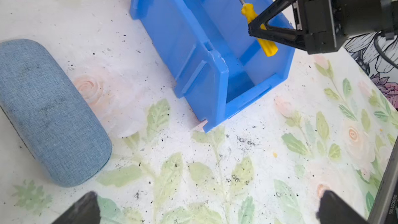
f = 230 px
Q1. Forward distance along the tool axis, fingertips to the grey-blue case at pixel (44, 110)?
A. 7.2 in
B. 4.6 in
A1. B.

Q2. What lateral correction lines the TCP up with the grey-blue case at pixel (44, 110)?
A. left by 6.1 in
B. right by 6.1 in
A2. A.

